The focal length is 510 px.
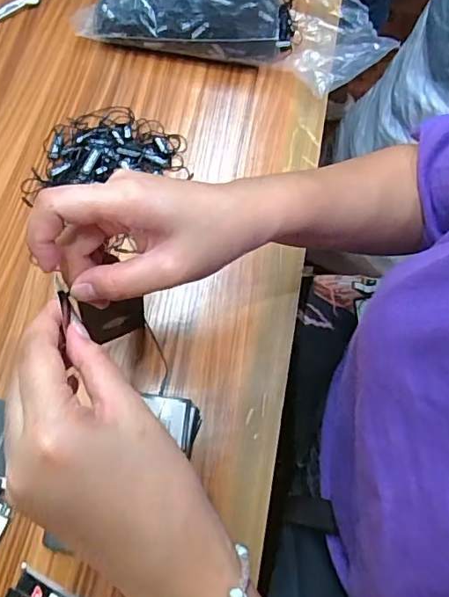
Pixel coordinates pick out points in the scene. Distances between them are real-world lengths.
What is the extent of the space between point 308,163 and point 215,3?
0.188 metres

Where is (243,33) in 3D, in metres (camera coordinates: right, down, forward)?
(0.019, -0.272, 0.482)

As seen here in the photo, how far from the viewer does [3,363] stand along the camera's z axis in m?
0.430

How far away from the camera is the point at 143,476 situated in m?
0.218

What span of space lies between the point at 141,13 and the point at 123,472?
46.2cm

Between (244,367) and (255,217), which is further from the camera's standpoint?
(244,367)

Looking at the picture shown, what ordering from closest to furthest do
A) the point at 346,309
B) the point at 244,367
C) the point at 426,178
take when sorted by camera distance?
1. the point at 426,178
2. the point at 244,367
3. the point at 346,309

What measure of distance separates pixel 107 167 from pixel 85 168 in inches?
0.83

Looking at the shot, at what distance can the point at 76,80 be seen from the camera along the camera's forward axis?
0.515m

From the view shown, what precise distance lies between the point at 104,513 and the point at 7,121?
443 mm

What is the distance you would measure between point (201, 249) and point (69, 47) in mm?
397

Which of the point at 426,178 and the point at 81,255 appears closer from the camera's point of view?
the point at 81,255

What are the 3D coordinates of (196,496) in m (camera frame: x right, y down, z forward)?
(-0.013, 0.081, 0.231)

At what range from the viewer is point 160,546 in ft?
0.716

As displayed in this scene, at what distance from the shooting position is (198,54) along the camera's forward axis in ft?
1.667

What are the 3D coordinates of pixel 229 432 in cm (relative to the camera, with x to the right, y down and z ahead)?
(0.1, 9.9, 41.6)

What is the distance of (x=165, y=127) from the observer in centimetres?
49.5

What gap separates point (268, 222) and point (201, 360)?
0.180m

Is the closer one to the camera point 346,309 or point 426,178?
point 426,178

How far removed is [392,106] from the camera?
88.0 centimetres

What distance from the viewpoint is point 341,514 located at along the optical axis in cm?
43.8

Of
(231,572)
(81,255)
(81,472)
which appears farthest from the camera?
(81,255)

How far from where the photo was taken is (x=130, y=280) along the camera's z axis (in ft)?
0.835
